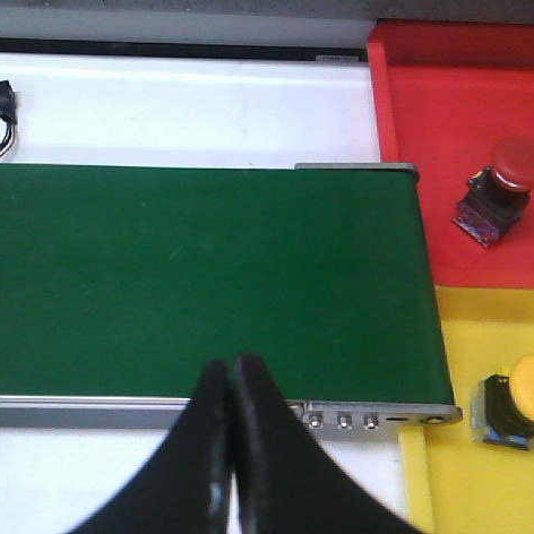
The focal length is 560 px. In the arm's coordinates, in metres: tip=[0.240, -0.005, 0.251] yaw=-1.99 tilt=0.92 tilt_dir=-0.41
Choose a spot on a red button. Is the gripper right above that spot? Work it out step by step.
Red button: at (523, 163)
Going straight down, the gripper lands at: (252, 530)
Error right in the picture ~ 0.176 m
Error up in the picture ~ 0.193 m
Picture right, in the arm's axes = (cos(yaw), sin(yaw)) = (cos(-1.99), sin(-1.99)) = (-0.407, -0.913)
Picture up, in the arm's axes = (-sin(yaw), cos(yaw)) = (0.913, -0.407)
Move = error right * picture right + error up * picture up = 0.176 * (-0.407, -0.913) + 0.193 * (0.913, -0.407) = (0.105, -0.239) m
Goal = tip + move = (0.240, -0.005) + (0.105, -0.239) = (0.345, -0.244) m
Distance to move = sqrt(0.105**2 + (-0.239)**2) = 0.261 m
Lined up (within 0.02 m)? 0.261 >= 0.02, so no
